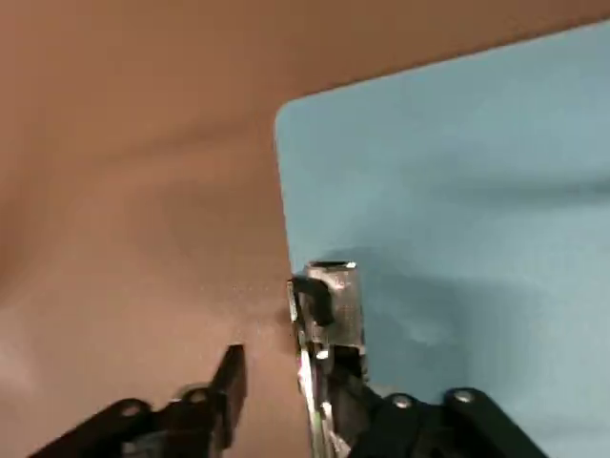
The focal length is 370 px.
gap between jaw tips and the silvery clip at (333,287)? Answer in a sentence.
The fingertips are 4.1 cm from the silvery clip at (333,287).
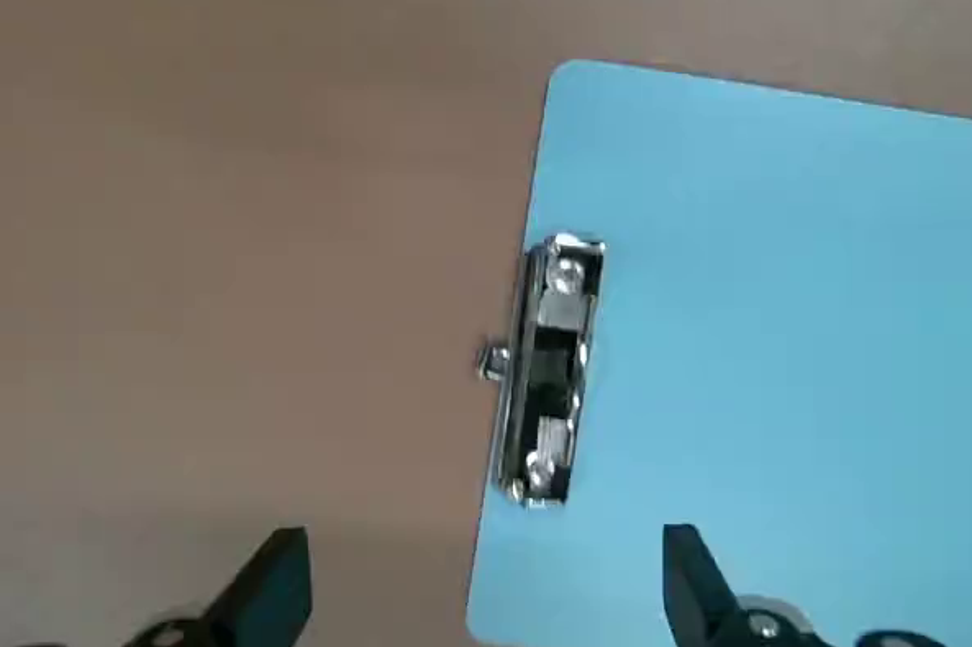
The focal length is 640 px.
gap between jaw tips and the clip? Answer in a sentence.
The fingertips are 7.7 cm from the clip.
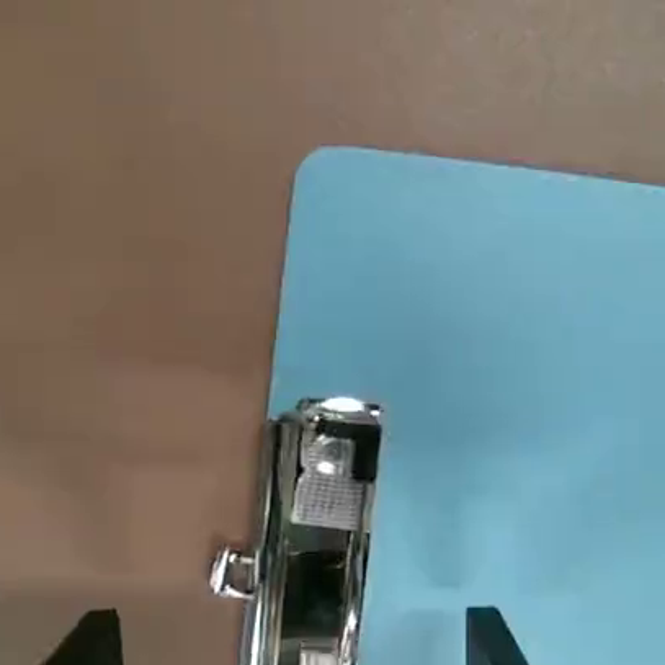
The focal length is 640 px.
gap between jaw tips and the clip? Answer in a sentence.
The fingertips are 1.0 cm from the clip.
